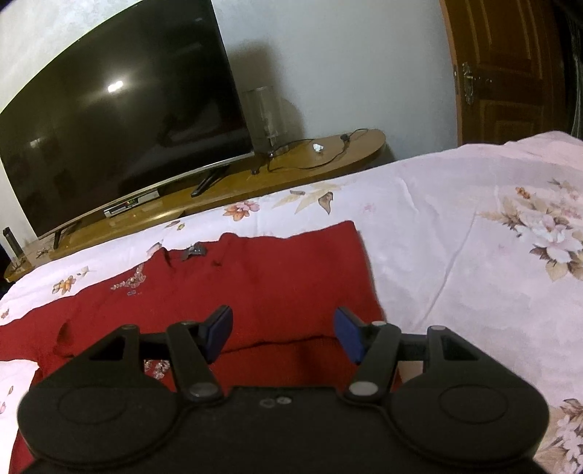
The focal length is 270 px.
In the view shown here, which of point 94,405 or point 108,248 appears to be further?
point 108,248

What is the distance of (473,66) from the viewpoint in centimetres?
76.5

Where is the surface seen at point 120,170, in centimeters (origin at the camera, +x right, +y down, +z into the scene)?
(-60.6, -29.1, 84.7)

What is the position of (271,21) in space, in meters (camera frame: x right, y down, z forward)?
(-0.049, -0.899, 0.798)

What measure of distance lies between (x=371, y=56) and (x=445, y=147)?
580 mm

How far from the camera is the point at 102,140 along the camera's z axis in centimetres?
77.0

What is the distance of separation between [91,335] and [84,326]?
3.2 centimetres

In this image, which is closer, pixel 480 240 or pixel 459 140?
pixel 480 240

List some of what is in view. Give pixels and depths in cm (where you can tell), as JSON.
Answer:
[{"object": "low wooden cabinet", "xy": [328, 153], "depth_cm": 88.5}, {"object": "floral bedsheet", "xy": [456, 226], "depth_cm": 29.8}, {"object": "glass cylinder", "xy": [264, 117]}, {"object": "large dark TV", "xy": [120, 128], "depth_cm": 76.0}, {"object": "wooden door", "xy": [510, 69]}, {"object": "small red knitted garment", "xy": [277, 288], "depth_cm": 28.1}]

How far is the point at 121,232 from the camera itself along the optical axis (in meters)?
0.824

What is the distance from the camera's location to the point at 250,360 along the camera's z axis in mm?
216

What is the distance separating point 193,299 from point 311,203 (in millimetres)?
242

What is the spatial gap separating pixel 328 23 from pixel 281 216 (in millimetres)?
955

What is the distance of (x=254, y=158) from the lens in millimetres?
921

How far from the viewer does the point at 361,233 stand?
338 mm

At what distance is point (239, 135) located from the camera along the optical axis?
32.78 inches

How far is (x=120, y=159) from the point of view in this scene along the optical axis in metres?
0.826

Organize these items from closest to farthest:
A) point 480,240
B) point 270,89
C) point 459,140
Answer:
point 480,240, point 270,89, point 459,140
